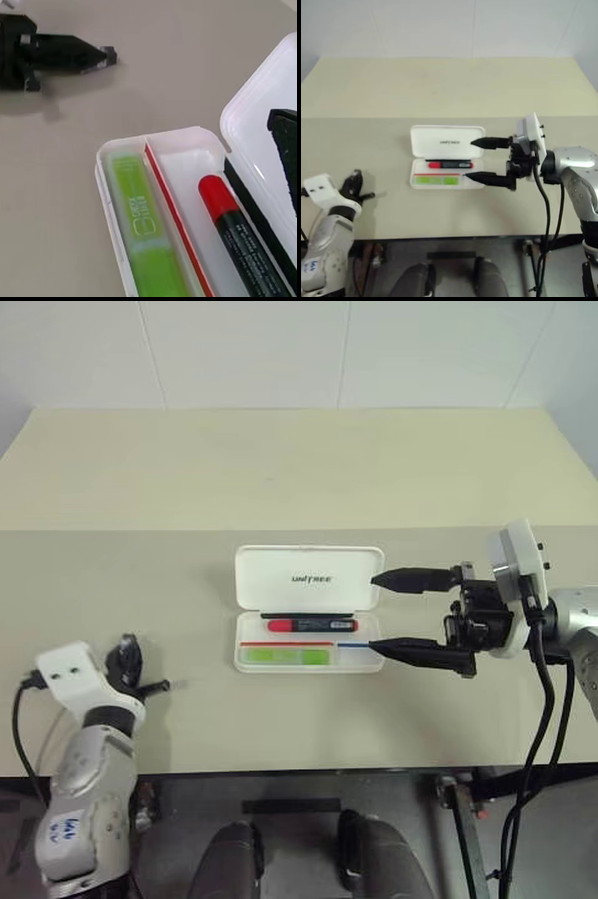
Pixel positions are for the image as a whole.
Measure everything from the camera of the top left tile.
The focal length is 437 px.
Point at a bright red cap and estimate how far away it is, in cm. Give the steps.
Position in the image: (218, 196)
Edges: (204, 203), (228, 189)
Size in the image = sqrt((228 - 204)**2 + (203 - 189)**2) = 28 px
True size ~ 1.7 cm
Depth = focal length * true size / size in the image = 437 * 1.7 / 28 = 26.5 cm
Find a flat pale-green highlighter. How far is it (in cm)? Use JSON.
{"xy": [153, 244], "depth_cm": 24.7}
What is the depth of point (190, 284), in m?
0.23
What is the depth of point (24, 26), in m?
0.37
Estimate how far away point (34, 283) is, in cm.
24.3
